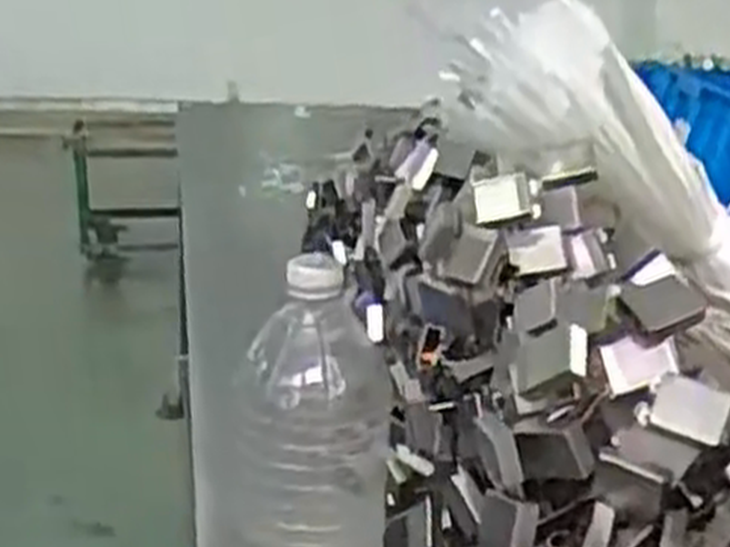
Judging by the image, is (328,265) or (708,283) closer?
(328,265)

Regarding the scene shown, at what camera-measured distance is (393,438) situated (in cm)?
72.4

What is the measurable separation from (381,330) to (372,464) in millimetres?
145

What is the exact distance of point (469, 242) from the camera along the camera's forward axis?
65.2cm

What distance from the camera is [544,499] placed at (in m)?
0.56

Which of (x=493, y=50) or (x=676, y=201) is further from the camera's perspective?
(x=493, y=50)

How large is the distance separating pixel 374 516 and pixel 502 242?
0.18 m

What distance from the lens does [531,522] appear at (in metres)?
0.54

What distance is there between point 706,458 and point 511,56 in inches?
12.94

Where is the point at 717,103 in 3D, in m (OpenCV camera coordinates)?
(0.677, -0.323, 2.268)

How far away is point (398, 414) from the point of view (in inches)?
29.24

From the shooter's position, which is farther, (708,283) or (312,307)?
(708,283)

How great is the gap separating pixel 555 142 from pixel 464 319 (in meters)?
0.12

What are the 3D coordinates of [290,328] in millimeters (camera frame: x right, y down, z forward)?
(-43, 32, 670)

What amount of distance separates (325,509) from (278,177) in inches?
59.00

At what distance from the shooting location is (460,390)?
24.86 inches

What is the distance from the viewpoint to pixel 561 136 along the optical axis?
26.91 inches

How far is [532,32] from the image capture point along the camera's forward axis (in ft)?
2.40

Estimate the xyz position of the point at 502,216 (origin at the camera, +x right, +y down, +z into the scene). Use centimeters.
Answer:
(7.6, -3.1, 64.6)

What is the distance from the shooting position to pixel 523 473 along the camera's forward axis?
543 millimetres

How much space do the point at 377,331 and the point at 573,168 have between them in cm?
22.4
